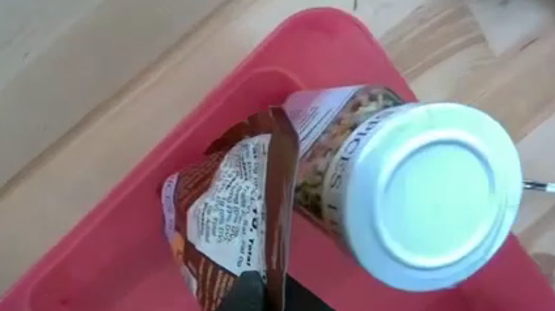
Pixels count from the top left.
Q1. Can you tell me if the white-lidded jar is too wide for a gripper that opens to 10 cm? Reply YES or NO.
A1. NO

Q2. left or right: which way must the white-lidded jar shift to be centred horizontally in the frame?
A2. left

